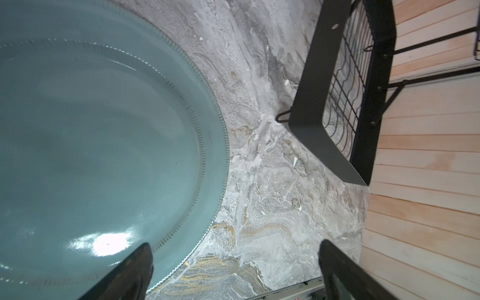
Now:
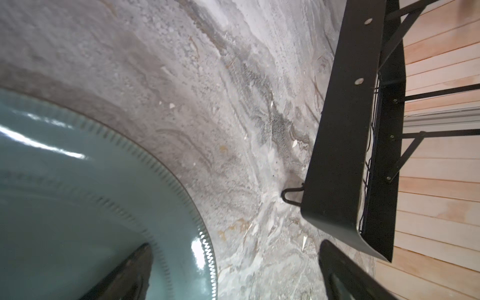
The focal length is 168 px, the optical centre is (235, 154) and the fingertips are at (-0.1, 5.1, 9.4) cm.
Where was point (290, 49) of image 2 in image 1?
[282, 4]
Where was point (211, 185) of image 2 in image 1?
[226, 97]
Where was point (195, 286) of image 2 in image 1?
[219, 148]
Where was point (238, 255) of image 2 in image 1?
[244, 150]
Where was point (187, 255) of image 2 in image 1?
[212, 127]
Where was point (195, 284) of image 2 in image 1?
[218, 146]
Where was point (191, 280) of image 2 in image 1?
[215, 143]
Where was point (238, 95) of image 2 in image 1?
[242, 37]
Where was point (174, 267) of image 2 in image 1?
[204, 132]
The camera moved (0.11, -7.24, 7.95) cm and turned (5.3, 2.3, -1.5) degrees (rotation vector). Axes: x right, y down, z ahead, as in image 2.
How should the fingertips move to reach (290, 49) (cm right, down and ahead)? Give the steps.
Match in image 1: (282, 4)
Lens distortion: small, but non-square pixels can throw off triangulation
Estimated depth ~ 20.8 cm
Right of the camera ~ 6.9 cm
Down from the camera ~ -12.2 cm
From the fingertips = (right, down, depth) - fingertips = (6.9, -12.2, 20.8) - (-0.1, 5.1, 9.4) = (7.0, -17.3, 11.4) cm
Between the fingers? no
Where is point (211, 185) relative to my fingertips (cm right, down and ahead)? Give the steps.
Match in image 1: (226, 97)
Lens distortion: small, but non-square pixels can throw off triangulation
Estimated depth ~ 13.7 cm
Right of the camera = (x - centre x) * depth / focal length = (211 - 235) * 13.7 / 168 = -2.0 cm
Down from the camera = (y - centre y) * depth / focal length = (185 - 154) * 13.7 / 168 = 2.5 cm
From the fingertips = (right, down, depth) - fingertips = (-2.0, 2.5, 13.7) - (-0.1, 5.1, 9.4) = (-1.9, -2.6, 4.3) cm
Between the fingers? no
